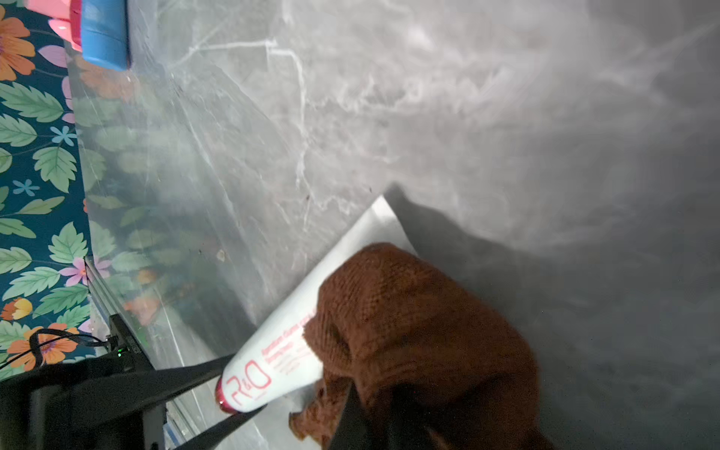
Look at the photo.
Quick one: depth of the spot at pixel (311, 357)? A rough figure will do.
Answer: 12 centimetres
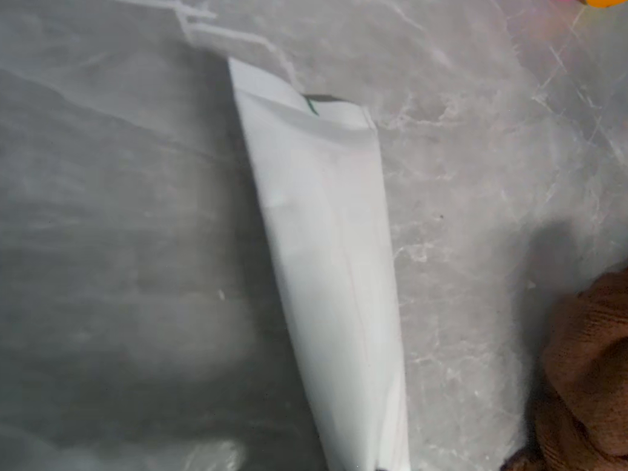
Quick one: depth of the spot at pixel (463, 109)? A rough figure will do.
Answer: 15 centimetres
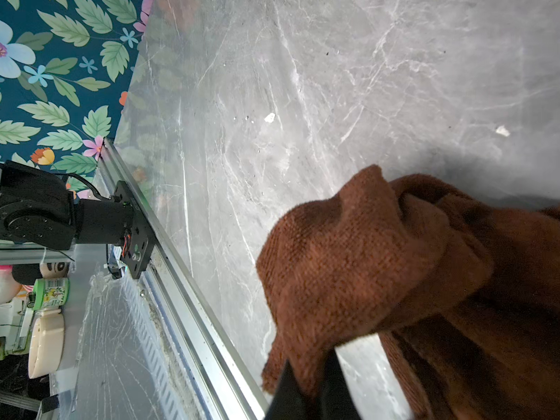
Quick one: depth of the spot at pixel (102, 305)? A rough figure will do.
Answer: 49 centimetres
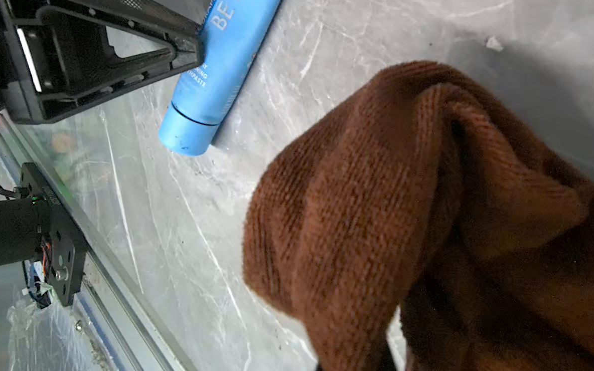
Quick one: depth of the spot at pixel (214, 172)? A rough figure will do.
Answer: 23 centimetres
